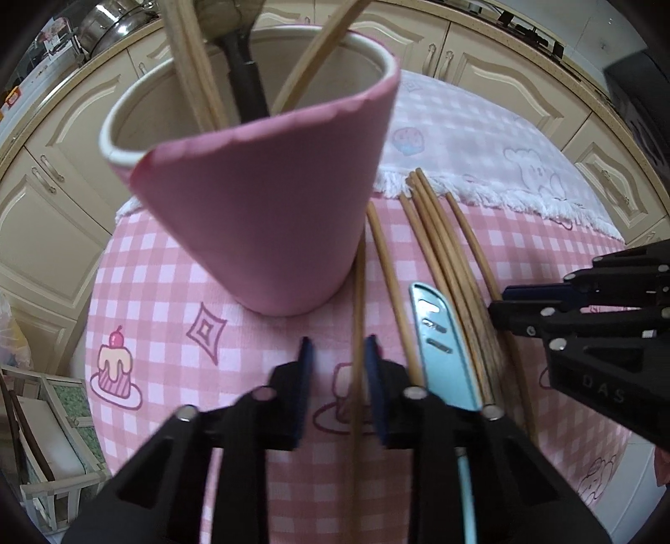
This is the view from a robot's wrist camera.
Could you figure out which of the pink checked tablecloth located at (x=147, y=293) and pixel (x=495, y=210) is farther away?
Pixel (x=495, y=210).
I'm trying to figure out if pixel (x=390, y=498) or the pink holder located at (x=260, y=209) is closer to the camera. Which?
The pink holder located at (x=260, y=209).
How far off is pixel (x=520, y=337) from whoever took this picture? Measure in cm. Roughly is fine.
13 cm.
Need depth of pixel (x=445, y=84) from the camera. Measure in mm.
226 mm.
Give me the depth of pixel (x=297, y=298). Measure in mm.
107 mm.
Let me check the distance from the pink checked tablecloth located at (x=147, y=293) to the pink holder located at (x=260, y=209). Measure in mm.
136 mm.
